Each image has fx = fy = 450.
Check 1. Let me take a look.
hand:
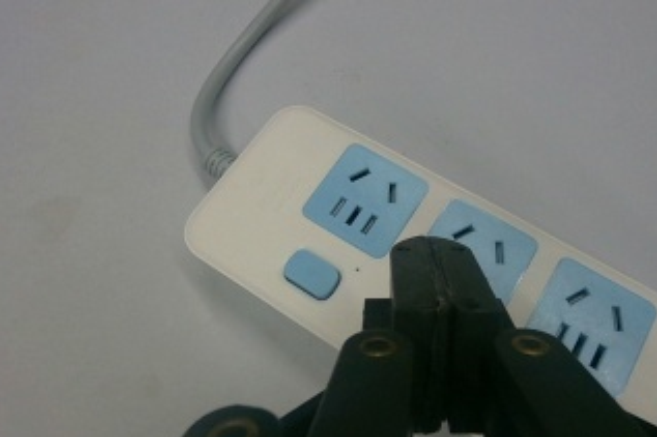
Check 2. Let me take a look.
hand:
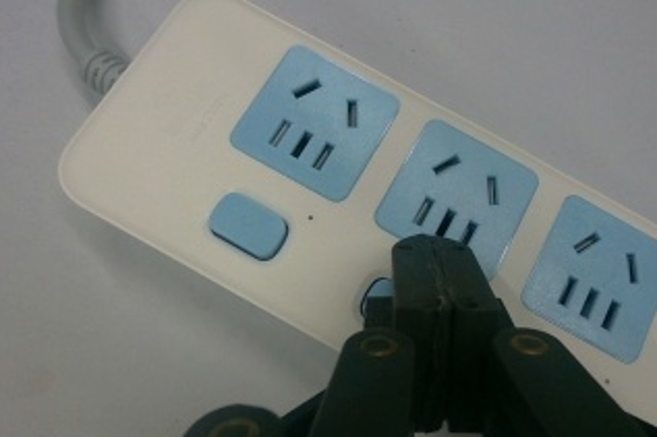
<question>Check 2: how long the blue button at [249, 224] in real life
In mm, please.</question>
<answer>19 millimeters</answer>
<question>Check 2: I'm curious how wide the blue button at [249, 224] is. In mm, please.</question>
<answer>12 millimeters</answer>
